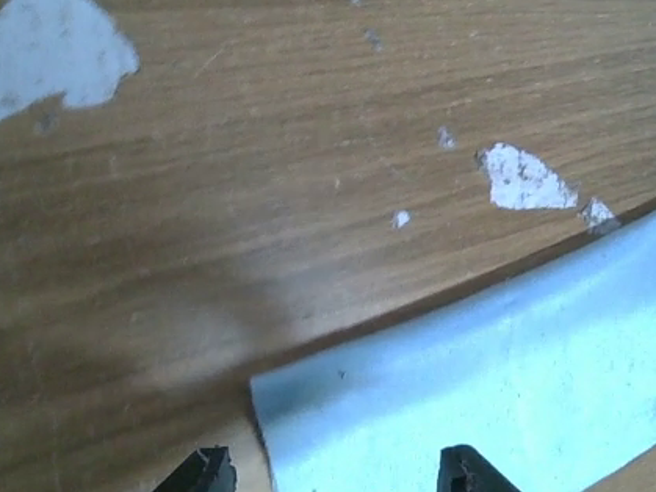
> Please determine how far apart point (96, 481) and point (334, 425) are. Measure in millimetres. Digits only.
44
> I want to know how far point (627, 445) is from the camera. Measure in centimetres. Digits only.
16.4
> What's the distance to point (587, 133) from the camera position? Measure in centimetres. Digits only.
13.8
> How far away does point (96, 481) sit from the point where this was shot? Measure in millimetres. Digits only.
101
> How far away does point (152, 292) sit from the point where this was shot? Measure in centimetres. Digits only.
10.0
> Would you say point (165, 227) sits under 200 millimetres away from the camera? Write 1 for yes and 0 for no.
1
